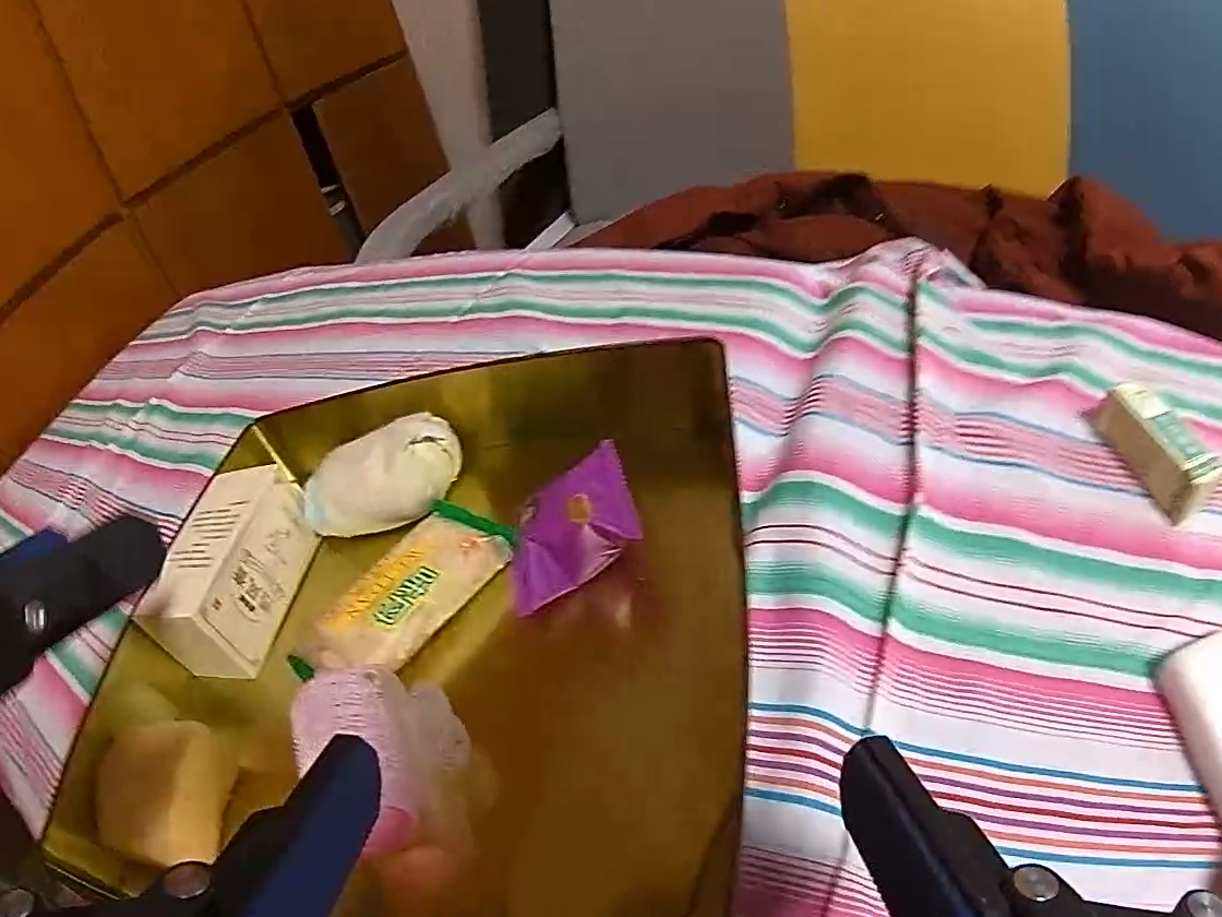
If a hook dragged the yellow biscuit pack at column 414, row 595 horizontally until it reached the nearer side edge of the picture, would it move right or left?
Answer: left
When adding a border on one side to centre the yellow biscuit pack at column 414, row 595, which side is left without a border, right or left?
Answer: right
For someone being photographed and looking back at this camera, is the rolled cream sock at column 384, row 475 on their left or right?
Answer: right
If this photo were mirrored top-to-bottom, would the purple snack packet at column 572, row 540 appear on the right or left of the rolled cream sock at column 384, row 475?
Answer: right
To move the small green-and-cream box at column 1157, row 450 toward the frame edge it is already nearest, should the wrist yaw left or right?
Answer: left
Measuring sideways from the white carton at column 234, row 573, which edge of the frame, left or right, could a ruler reach only in the longest distance?
Answer: right
